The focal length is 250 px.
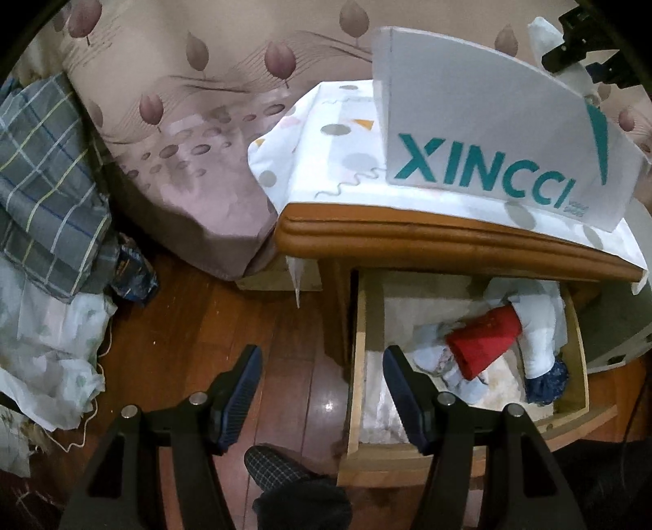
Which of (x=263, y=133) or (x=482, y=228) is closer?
(x=482, y=228)

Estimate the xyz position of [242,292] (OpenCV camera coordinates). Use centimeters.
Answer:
(-22.9, 3.5, 69.5)

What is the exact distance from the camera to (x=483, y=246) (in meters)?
0.145

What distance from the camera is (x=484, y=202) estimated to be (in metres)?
0.153

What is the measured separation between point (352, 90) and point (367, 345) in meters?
0.380

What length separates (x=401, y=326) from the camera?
337 millimetres

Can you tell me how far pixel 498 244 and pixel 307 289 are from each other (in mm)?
547

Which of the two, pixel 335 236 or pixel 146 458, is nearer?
pixel 146 458

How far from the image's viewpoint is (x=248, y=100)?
1.217 ft

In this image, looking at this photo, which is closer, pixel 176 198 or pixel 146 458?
pixel 146 458

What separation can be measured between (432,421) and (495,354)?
27.2cm

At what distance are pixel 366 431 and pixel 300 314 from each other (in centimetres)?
40.1

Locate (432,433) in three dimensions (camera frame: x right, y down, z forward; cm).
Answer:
(3.4, 4.7, 6.2)

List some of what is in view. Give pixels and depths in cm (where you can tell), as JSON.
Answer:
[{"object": "wooden floor", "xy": [211, 322], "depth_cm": 65.2}, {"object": "plaid quilt", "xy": [45, 184]}, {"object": "leaf-print cover", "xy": [196, 134], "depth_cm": 40.6}, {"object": "red roll", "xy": [482, 340], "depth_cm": 26.2}, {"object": "nightstand drawer", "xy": [359, 367], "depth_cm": 25.2}]

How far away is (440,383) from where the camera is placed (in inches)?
11.25

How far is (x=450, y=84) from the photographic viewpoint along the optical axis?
9.6 centimetres

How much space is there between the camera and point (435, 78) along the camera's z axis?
0.314ft

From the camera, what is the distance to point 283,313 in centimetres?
64.7
